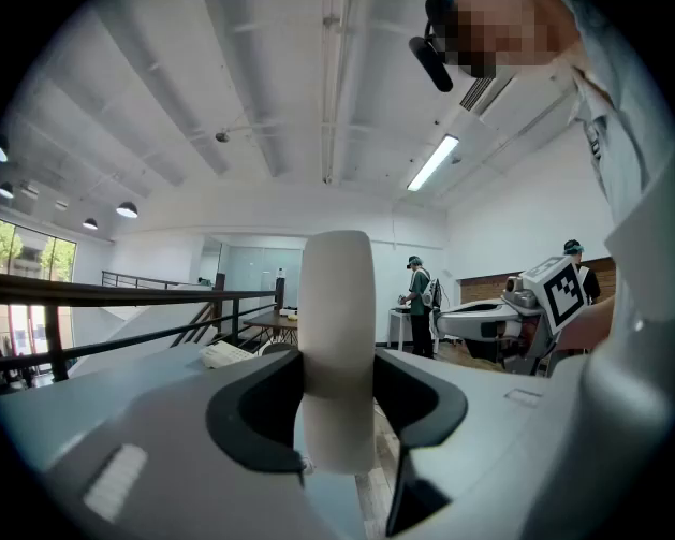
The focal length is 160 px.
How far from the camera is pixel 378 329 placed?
3.158 metres

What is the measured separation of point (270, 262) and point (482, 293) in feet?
18.152

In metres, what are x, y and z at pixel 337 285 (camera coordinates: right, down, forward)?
(0.000, 0.008, 0.090)

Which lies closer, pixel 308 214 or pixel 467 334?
pixel 467 334

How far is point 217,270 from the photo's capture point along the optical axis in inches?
178.72

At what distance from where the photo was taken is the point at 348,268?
94 millimetres

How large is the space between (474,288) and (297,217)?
397.1 cm

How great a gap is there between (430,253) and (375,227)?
1.459 meters

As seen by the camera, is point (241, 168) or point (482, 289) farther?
point (241, 168)

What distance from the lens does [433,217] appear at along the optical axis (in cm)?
348.4

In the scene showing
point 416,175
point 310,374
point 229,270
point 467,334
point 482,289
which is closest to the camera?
point 310,374

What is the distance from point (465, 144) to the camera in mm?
1695

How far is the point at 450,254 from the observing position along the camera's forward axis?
11.072ft

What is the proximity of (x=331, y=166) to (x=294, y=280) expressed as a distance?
11.026 feet

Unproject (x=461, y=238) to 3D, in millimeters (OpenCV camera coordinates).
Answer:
(2729, -685, 3015)

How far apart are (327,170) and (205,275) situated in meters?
4.973

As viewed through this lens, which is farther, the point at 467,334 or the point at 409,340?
the point at 409,340

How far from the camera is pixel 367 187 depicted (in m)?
3.317

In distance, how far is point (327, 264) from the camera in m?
0.094

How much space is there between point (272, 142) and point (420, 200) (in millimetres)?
3342

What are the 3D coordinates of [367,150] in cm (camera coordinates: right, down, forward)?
(51.9, -205.2, 239.4)

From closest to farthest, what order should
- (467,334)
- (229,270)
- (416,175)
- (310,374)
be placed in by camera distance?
(310,374)
(467,334)
(416,175)
(229,270)

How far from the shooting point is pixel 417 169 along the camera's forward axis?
8.303ft
